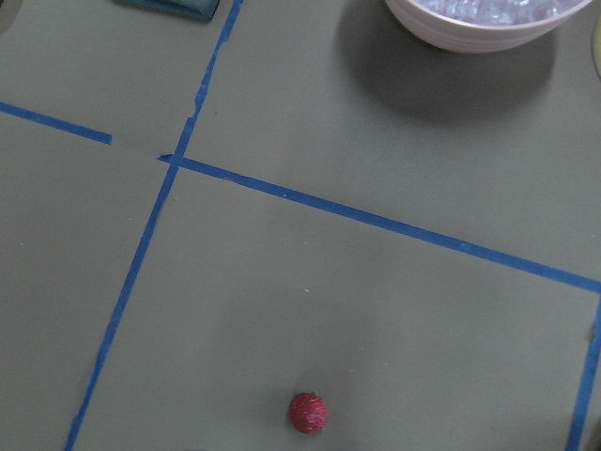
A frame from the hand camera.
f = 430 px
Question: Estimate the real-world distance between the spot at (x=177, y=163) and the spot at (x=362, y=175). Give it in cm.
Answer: 17.7

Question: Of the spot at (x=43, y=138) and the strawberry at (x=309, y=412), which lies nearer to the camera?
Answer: strawberry at (x=309, y=412)

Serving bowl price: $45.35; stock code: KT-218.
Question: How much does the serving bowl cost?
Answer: $45.35

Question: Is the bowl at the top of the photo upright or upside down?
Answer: The bowl is upright.

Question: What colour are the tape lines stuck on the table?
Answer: Blue

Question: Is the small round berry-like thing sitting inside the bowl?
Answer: No, it is lying on the table surface.

